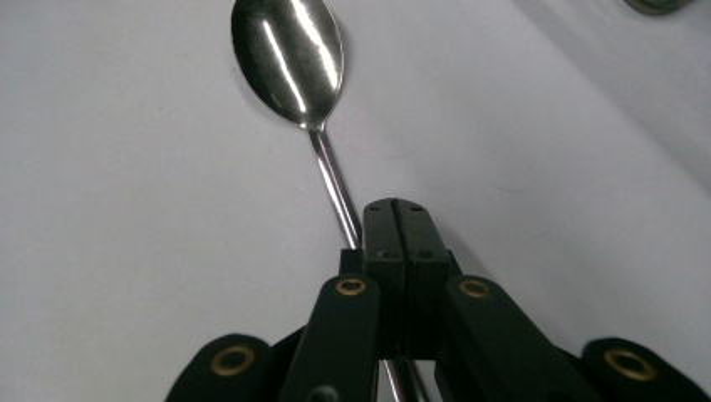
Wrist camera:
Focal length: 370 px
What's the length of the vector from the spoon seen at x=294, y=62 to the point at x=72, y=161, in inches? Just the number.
3.7

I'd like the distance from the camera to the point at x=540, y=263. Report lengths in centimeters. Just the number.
10.4

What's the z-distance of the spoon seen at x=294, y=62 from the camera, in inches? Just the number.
4.4

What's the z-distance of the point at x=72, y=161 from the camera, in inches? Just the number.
5.3

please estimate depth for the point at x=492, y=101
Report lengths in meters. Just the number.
0.121

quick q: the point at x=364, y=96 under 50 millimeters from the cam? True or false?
False.

